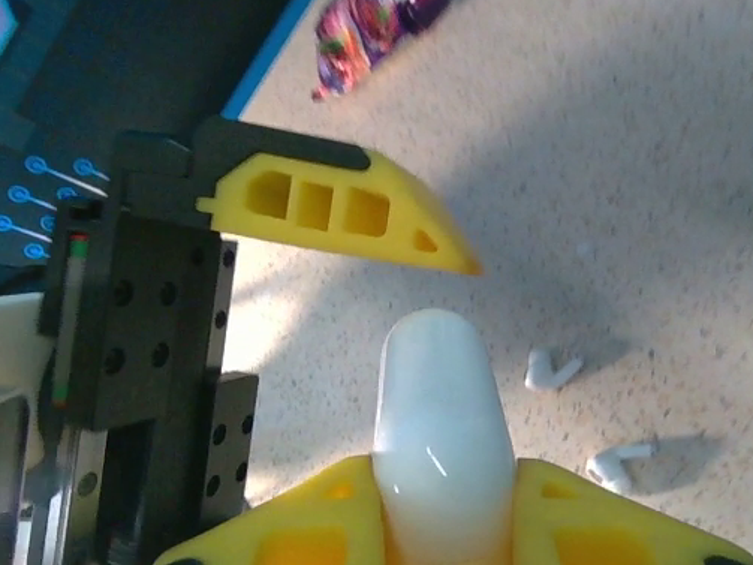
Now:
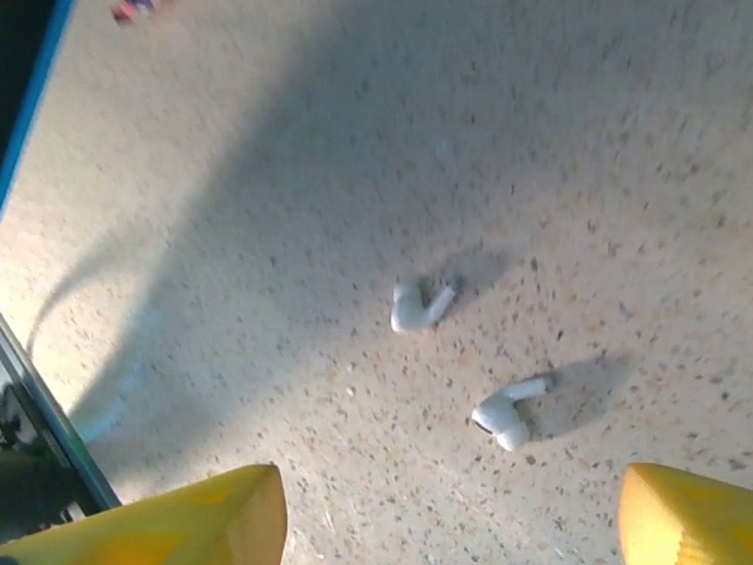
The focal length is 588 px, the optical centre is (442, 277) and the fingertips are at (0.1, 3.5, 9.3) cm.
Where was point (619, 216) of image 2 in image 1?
[727, 327]
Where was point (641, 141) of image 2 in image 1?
out of view
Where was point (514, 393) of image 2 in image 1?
[622, 453]
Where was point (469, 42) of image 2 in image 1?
[617, 171]
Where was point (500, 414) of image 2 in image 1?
[609, 467]
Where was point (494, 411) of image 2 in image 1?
[605, 464]
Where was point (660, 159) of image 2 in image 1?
out of view
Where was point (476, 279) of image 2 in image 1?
[600, 357]
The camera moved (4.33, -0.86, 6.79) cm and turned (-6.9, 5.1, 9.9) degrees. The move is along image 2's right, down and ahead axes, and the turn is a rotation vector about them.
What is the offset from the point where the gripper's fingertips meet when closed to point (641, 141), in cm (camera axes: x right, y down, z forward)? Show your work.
In image 1: out of view, so can't triangulate
Depth: about 21.3 cm
Right of the camera = (x - centre x) * depth / focal length = (641 - 442) * 21.3 / 588 = 7.2 cm
Down from the camera = (y - centre y) * depth / focal length = (141 - 277) * 21.3 / 588 = -4.9 cm
Offset = (right, down, depth) - fingertips = (7.2, -4.9, 21.3) - (0.1, 3.5, 9.3) = (7.1, -8.4, 12.0) cm
Between the fingers? no
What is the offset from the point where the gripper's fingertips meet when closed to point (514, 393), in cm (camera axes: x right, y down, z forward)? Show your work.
In image 1: (622, 453)
Lens distortion: small
Without the rotation = (622, 453) rotated by (6.9, -5.1, -9.9) degrees = (583, 348)
Disparity in x = 583 - 514 = 69 px
Pixels from centre = 583 - 442 = 141 px
Depth = (focal length * move right - pixels from centre * move ahead) / disparity = (588 * 4.33 - 141 * 6.79) / 69 = (2546.04 - 957.39) / 69 = 1588.65 / 69 = 23.0 cm
Right of the camera = (x - centre x) * depth / focal length = (514 - 442) * 23.0 / 588 = 2.8 cm
Down from the camera = (y - centre y) * depth / focal length = (393 - 277) * 23.0 / 588 = 4.5 cm
Offset = (right, down, depth) - fingertips = (2.8, 4.5, 23.0) - (0.1, 3.5, 9.3) = (2.7, 1.0, 13.7) cm
Between the fingers? no
